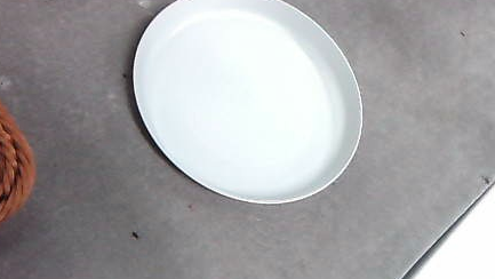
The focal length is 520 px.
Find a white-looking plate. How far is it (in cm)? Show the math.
Pixel: (248, 100)
Edges: (162, 10), (333, 181)
Apparent span = sqrt((333 - 162)^2 + (181 - 10)^2) = 242 px
Actual span: about 19.1 cm
Distance = focal length * actual span / apparent span = 520 * 19.1 / 242 = 41.0 cm
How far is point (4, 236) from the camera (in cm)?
32.6
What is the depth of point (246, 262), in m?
0.38
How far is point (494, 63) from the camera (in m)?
0.55
